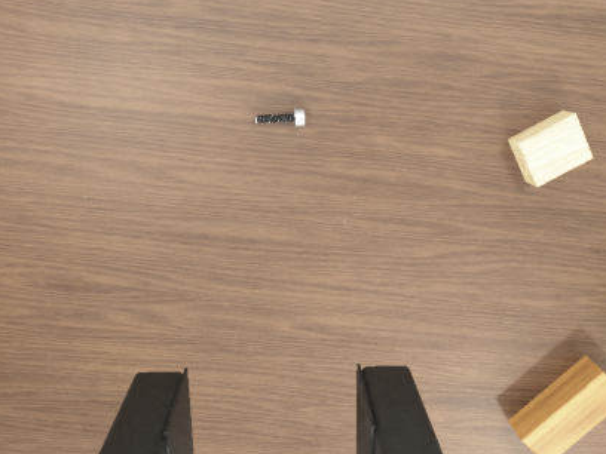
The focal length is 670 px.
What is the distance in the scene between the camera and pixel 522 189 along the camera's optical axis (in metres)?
0.422

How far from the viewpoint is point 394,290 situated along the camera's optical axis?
0.433 m

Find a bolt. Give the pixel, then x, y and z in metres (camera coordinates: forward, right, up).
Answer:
(284, 117), at (0.391, -0.011, 0.063)

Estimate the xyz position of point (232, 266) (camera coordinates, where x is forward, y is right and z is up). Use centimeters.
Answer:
(42.1, -4.4, -2.5)

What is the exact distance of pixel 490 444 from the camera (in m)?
0.469

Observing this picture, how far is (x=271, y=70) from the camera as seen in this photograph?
39.2cm

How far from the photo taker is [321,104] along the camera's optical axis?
39.9cm

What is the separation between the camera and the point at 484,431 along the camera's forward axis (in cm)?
46.6

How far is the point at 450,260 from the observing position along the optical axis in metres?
0.430

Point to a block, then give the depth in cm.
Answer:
(550, 149), 39.5 cm

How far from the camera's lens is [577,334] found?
0.451m

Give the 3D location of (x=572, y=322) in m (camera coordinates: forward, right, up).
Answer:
(0.449, 0.180, -0.064)
